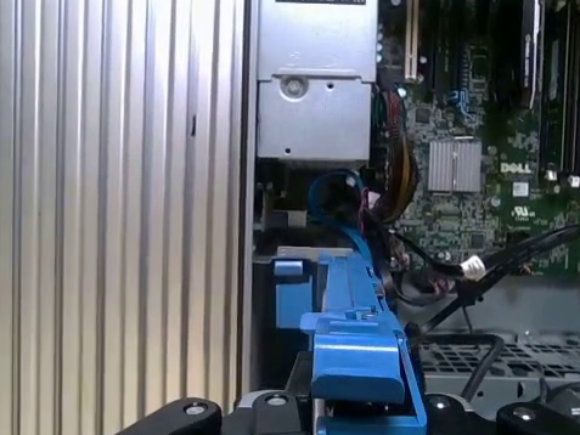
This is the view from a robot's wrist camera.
1. Order the spot at (100, 75) and the spot at (359, 49) by distance to the camera: which is closest?
It looks like the spot at (359, 49) is nearer.
2. How far into the scene is the spot at (407, 405), counting from the camera, in centimetres?
11 centimetres or so.
3. Tell me which of the spot at (365, 61) and the spot at (43, 299) is more distant from the lens.
That's the spot at (43, 299).
4. What distance is the spot at (37, 419) from the camera at, in centimetres?
Its depth is about 45 centimetres.
5. distance camera the spot at (564, 348)
I need it in centimetres.
Estimated at 40 centimetres.
6. Roughly how far is the spot at (100, 75) from the spot at (43, 299) in the actual scene, in centimetres?
My estimate is 21 centimetres.
